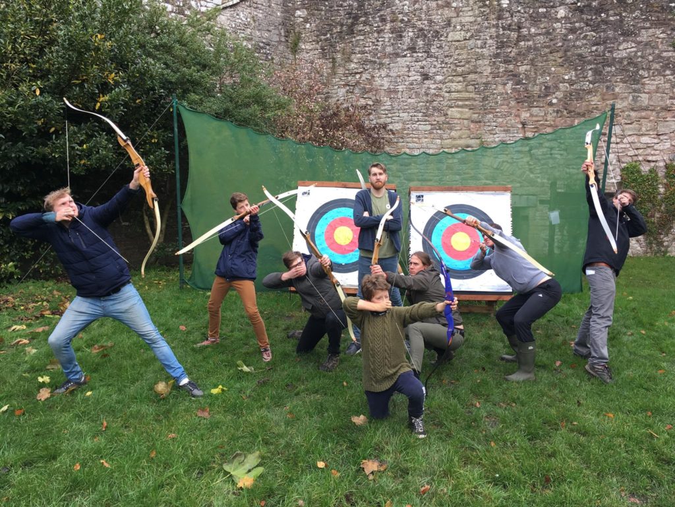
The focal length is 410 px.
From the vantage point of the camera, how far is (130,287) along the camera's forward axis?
3.00 metres

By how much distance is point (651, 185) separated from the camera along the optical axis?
335 inches

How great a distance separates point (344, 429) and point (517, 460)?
3.29 ft

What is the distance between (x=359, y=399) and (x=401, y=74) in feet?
27.7

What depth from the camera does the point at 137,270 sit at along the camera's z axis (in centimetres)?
736

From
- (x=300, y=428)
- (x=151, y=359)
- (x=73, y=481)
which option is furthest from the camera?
(x=151, y=359)

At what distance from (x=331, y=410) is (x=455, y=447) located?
83 cm

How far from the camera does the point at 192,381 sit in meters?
3.07

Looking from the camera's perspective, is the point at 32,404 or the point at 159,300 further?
the point at 159,300

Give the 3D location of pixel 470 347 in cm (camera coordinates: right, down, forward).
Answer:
(127, 90, 397)

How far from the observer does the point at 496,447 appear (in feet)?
7.89

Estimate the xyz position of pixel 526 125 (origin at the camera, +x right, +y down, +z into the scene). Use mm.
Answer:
(4065, -2745, 8906)

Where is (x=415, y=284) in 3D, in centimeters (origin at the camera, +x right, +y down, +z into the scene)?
(65, 25, 342)

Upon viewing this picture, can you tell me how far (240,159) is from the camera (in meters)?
5.46

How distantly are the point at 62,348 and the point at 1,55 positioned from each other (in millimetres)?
4786

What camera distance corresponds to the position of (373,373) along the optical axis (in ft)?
8.36

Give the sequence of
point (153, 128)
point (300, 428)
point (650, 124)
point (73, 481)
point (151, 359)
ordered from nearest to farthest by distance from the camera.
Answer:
1. point (73, 481)
2. point (300, 428)
3. point (151, 359)
4. point (153, 128)
5. point (650, 124)

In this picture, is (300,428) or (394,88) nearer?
(300,428)

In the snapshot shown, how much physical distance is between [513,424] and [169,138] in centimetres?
680

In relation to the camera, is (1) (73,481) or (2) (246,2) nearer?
(1) (73,481)

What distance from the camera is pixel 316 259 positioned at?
4.00 metres

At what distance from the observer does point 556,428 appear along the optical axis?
262 centimetres

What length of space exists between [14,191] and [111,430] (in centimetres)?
508
